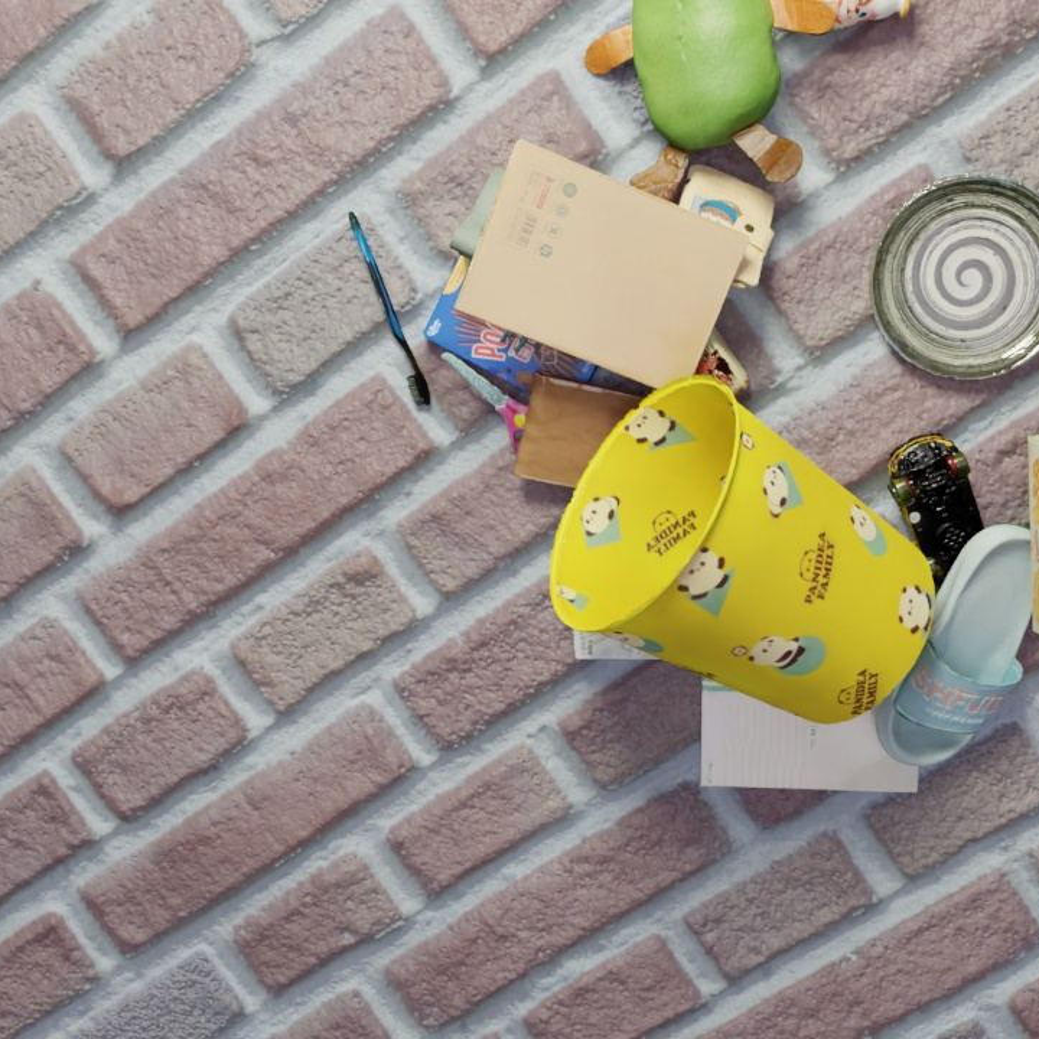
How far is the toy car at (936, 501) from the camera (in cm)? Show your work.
Opposite edges: (901, 444), (957, 558)
Actual size across the line of sight: about 11.5 cm
Apparent size = sqrt((957 - 901)^2 + (558 - 444)^2) = 127 px
Focal length: about 1320 px
Depth = focal length * actual size / apparent size = 1320 * 11.5 / 127 = 119.5 cm
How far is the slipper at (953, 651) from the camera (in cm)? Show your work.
Opposite edges: (1028, 529), (904, 764)
Actual size across the line of sight: about 24.0 cm
Apparent size = sqrt((1028 - 904)^2 + (764 - 529)^2) = 266 px
Depth = focal length * actual size / apparent size = 1320 * 24.0 / 266 = 119.1 cm
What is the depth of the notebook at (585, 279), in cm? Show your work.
Opposite edges: (486, 223), (718, 316)
Actual size across the line of sight: about 20.7 cm
Apparent size = sqrt((718 - 486)^2 + (316 - 223)^2) = 250 px
Depth = focal length * actual size / apparent size = 1320 * 20.7 / 250 = 109.3 cm
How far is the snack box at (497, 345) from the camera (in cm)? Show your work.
Opposite edges: (454, 267), (590, 381)
Actual size across the line of sight: about 16.2 cm
Apparent size = sqrt((590 - 454)^2 + (381 - 267)^2) = 177 px
Depth = focal length * actual size / apparent size = 1320 * 16.2 / 177 = 120.8 cm
